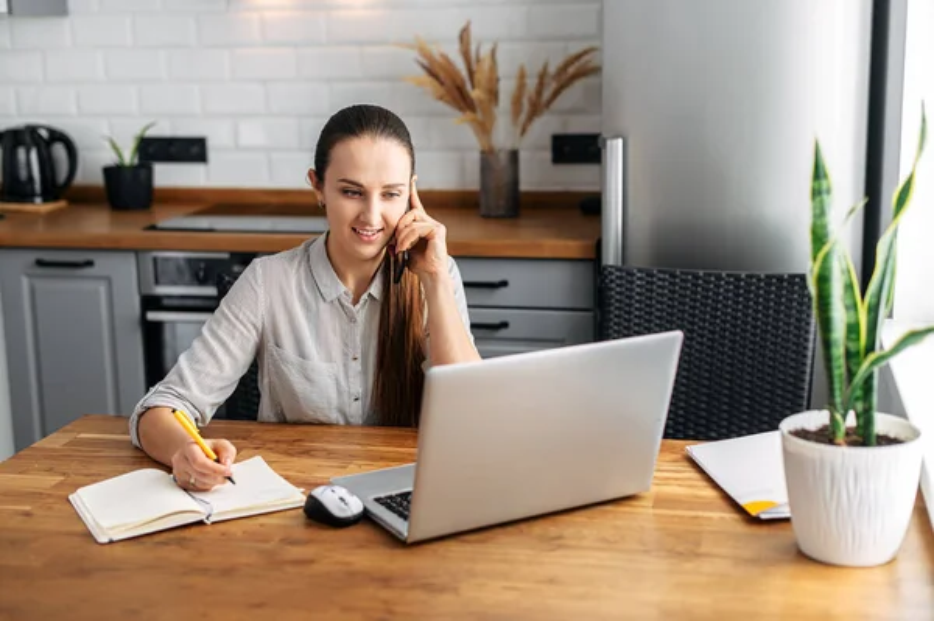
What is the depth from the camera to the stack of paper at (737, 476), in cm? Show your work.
Edges: (686, 452), (782, 452)
Real size across the line of sight ≈ 13.4 cm
Apparent size = 782 - 686 = 96 px
Focal length ≈ 1250 px
Distance = focal length · real size / apparent size = 1250 · 13.4 / 96 = 174.5 cm
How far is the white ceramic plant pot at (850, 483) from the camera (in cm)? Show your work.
Edges: (827, 410), (827, 563)
Real size across the line of sight ≈ 17.7 cm
Apparent size = 563 - 410 = 153 px
Distance = focal length · real size / apparent size = 1250 · 17.7 / 153 = 144.6 cm
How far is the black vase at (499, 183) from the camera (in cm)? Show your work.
Edges: (499, 149), (499, 217)
Real size across the line of sight ≈ 19.4 cm
Apparent size = 217 - 149 = 68 px
Distance = focal length · real size / apparent size = 1250 · 19.4 / 68 = 356.6 cm
